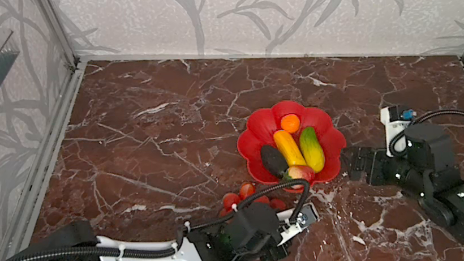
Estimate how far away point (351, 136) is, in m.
1.067
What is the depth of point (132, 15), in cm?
116.0
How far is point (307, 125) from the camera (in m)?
1.058
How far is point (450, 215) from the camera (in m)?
0.584
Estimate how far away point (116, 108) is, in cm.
112.6
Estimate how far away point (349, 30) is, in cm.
121.6
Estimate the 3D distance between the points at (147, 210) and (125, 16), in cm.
54.2
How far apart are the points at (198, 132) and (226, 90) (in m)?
0.156
